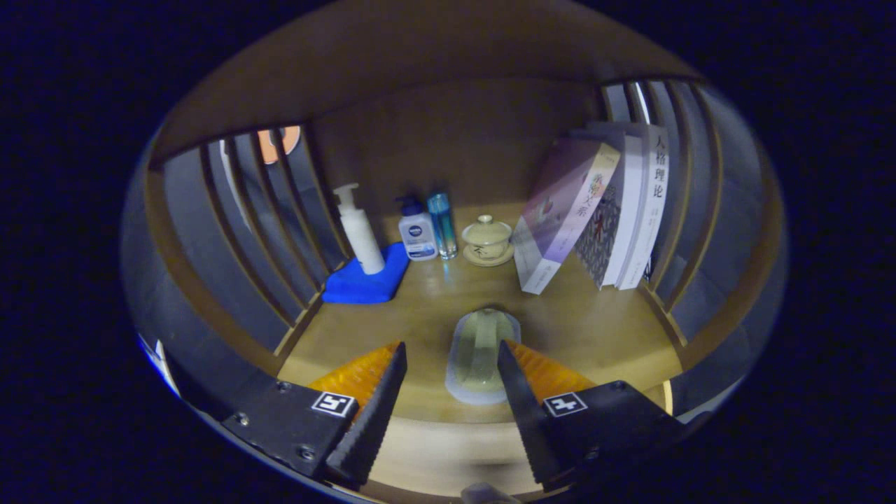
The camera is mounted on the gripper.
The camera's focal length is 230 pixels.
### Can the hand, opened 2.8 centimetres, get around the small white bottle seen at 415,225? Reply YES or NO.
NO.

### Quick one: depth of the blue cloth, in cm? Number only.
33.5

